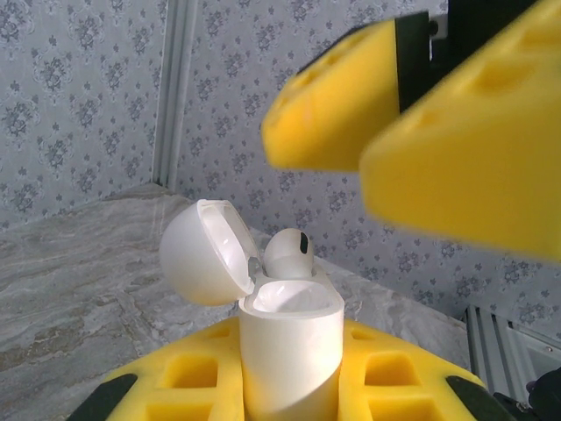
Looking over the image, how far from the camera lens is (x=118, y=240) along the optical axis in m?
0.566

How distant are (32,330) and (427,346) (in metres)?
0.528

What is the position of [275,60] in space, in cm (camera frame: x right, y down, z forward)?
(-0.6, -28.8, 65.6)

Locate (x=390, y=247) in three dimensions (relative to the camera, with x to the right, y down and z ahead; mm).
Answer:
(221, 73, 680)

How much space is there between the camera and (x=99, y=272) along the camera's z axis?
1.611ft

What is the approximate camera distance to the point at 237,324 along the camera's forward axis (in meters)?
0.080

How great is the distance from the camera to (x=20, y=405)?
31.6 cm

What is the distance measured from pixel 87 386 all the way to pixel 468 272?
0.623 meters

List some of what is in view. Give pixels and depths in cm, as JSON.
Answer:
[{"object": "white charging case", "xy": [289, 352], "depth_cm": 5.8}]

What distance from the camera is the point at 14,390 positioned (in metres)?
0.326

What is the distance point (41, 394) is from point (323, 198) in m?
0.533

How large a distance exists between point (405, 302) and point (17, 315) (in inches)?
22.64

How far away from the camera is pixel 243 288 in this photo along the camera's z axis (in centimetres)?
6.9

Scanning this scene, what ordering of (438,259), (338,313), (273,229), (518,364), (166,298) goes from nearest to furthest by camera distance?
(338,313) < (166,298) < (518,364) < (438,259) < (273,229)

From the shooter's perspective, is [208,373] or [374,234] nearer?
[208,373]

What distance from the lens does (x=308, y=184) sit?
70.8 centimetres

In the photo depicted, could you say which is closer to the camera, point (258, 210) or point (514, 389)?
point (514, 389)

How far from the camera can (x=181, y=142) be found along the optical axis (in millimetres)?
801
